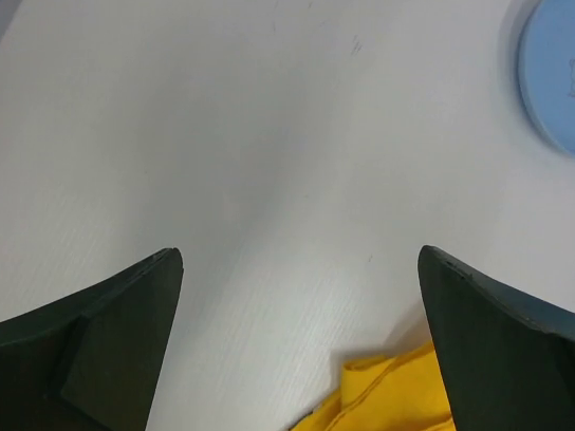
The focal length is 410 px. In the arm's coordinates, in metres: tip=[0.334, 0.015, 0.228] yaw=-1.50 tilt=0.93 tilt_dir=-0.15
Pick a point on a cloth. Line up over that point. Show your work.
Cloth: pixel (386, 409)
Spot straight below the gripper: (231, 233)
Gap right in the image ≈ 0.137 m
Gap up in the image ≈ -0.161 m
Image right, in the arm's axes = (cos(yaw), sin(yaw)) = (cos(-1.50), sin(-1.50)) = (0.071, -0.997)
Image up, in the arm's axes = (-sin(yaw), cos(yaw)) = (0.997, 0.071)
Move = gap right * image right + gap up * image up = 0.137 * (0.071, -0.997) + (-0.161) * (0.997, 0.071) = (-0.151, -0.148) m
New position = tip + move = (0.334, 0.015) + (-0.151, -0.148) = (0.183, -0.133) m
Distance to move = sqrt((-0.151)^2 + (-0.148)^2) = 0.211 m
Already lined up (within 0.02 m)? 0.211 >= 0.02, so no
